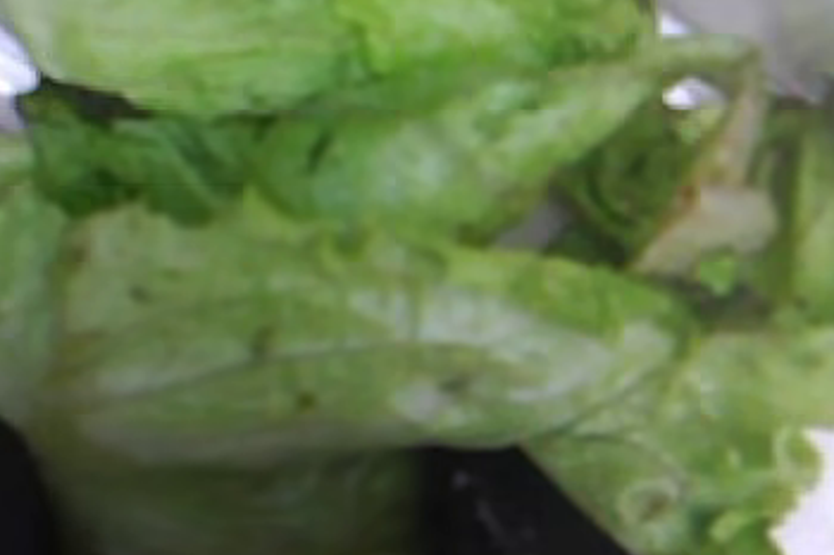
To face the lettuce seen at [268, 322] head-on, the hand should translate 0.00 metres right and 0.03 metres up.
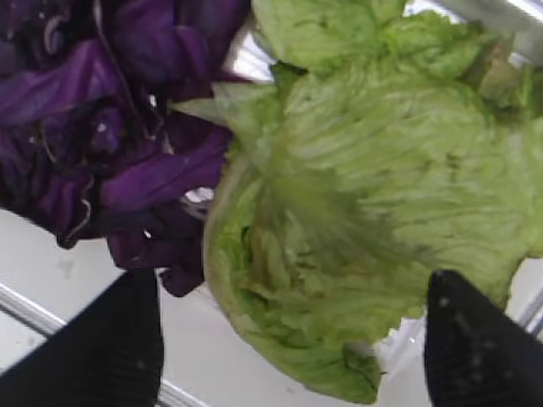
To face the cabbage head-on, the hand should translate 0.06 metres left and 0.04 metres up.
